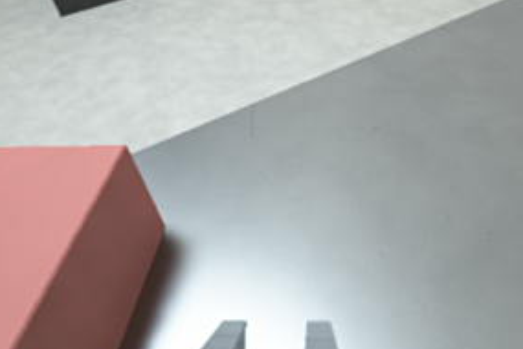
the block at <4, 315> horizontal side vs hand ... Left
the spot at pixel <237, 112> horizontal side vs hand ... Left
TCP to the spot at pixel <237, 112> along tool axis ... 4.4 inches
